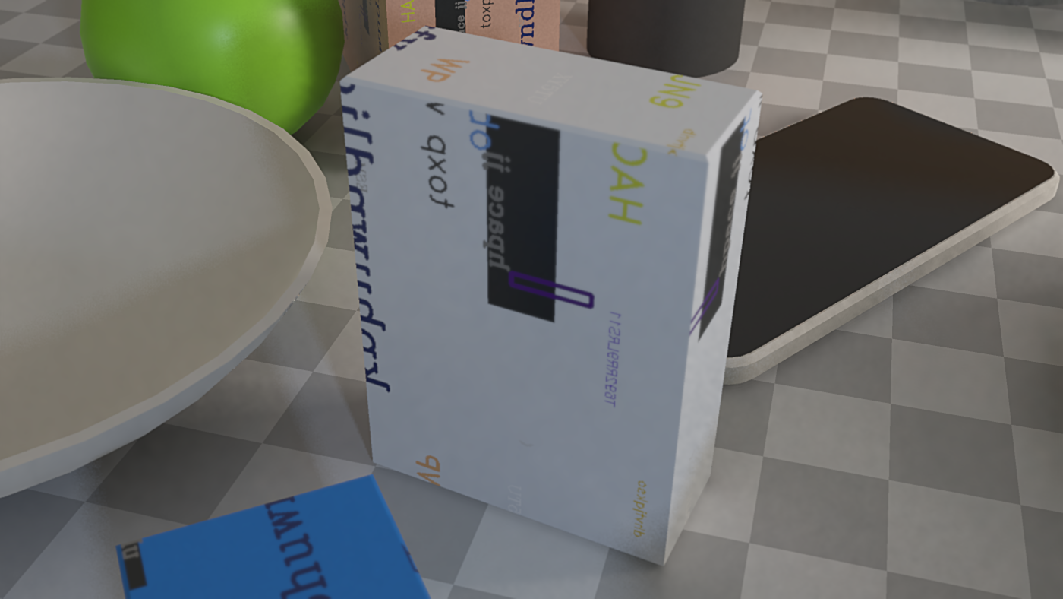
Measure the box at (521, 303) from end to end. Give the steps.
Physical size ≈ 9.3 cm
Opposite edges: (494, 505), (556, 51)
Size in pixels = √((556 − 494)² + (505 − 51)²) = 458 px
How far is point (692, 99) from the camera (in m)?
0.19
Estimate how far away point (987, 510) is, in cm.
24.0
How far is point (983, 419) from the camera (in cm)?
26.4
